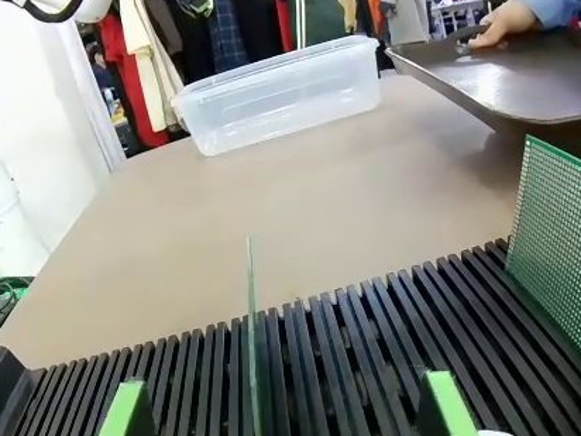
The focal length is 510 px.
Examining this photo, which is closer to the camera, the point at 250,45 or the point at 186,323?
the point at 186,323

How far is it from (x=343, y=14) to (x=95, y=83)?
1148 millimetres

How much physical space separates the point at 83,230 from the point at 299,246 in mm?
356

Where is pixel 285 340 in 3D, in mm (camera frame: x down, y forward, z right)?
(65, 266, -2)

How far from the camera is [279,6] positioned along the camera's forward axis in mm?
1809

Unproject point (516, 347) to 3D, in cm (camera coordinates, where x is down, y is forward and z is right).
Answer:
(5.7, 20.9, 10.2)

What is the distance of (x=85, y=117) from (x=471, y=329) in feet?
6.720

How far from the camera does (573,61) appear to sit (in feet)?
1.659

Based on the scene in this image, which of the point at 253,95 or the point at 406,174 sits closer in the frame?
the point at 406,174

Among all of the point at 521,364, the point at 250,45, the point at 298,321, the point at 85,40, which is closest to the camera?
the point at 521,364

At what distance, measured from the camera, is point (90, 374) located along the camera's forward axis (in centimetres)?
27.5

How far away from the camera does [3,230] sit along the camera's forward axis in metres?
0.821

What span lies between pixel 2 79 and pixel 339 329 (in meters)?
1.955

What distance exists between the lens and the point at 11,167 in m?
1.831

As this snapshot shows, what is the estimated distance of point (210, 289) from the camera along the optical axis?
378 mm

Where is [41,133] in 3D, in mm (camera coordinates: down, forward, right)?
(-342, 1817, -973)

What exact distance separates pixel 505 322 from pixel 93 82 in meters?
2.281

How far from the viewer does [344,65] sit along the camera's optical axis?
2.338 feet

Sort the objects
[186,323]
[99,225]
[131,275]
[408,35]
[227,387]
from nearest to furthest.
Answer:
[227,387] → [186,323] → [131,275] → [99,225] → [408,35]

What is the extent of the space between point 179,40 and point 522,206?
1.846 meters

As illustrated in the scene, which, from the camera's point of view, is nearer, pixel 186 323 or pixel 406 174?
pixel 186 323

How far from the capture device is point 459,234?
0.351 metres

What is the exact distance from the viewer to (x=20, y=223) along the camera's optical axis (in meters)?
0.852
